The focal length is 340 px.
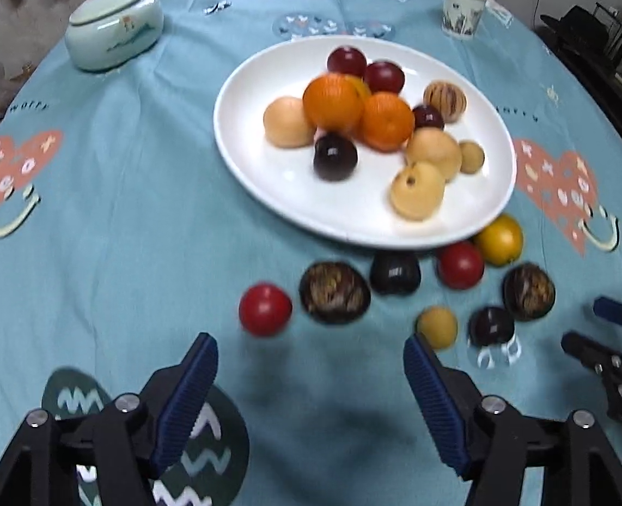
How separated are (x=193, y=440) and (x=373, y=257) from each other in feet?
0.530

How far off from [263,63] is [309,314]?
0.758ft

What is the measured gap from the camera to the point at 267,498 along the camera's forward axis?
5.86 inches

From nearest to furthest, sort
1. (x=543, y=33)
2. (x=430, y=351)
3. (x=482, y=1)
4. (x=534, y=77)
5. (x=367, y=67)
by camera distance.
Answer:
(x=430, y=351) < (x=367, y=67) < (x=482, y=1) < (x=534, y=77) < (x=543, y=33)

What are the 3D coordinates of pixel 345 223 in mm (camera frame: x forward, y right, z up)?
(225, 23, 20)

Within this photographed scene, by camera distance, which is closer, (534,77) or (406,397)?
(406,397)

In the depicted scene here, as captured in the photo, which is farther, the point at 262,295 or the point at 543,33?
the point at 543,33

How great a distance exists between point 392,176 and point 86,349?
0.253 metres

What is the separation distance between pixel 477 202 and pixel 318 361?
0.551 feet

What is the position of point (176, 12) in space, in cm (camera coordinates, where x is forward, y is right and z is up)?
(37.7, -20.2, 36.1)

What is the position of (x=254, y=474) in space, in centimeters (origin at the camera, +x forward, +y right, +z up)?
(15.5, -3.1, -12.3)

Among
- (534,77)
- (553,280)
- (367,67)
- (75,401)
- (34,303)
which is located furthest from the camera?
(534,77)

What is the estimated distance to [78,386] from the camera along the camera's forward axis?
0.163 meters

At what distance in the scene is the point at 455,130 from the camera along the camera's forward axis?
0.282 metres

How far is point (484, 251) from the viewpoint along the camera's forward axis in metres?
0.217

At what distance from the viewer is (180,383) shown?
8.5cm

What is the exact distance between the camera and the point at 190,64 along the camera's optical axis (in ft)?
1.021

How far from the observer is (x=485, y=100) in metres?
0.269

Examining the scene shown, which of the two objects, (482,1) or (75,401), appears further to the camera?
(482,1)

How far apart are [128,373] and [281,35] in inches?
15.57

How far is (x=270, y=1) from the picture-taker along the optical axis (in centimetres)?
40.1

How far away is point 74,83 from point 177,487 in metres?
0.432

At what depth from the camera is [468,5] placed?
0.344 metres
